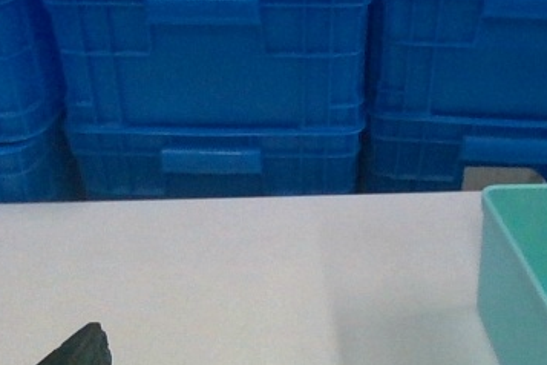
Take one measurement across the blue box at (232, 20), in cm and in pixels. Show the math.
True size ≈ 29.4 cm
Endpoints: (52, 20), (365, 20)
Size in the image = 365 - 52 = 313 px
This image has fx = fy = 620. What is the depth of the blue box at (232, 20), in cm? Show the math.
Depth = focal length * true size / size in the image = 620 * 29.4 / 313 = 58.2 cm
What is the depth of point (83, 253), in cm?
53.8
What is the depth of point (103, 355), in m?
0.099
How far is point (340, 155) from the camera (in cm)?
65.9
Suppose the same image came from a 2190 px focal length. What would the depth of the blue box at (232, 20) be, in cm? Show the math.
Depth = focal length * true size / size in the image = 2190 * 29.4 / 313 = 205.7 cm
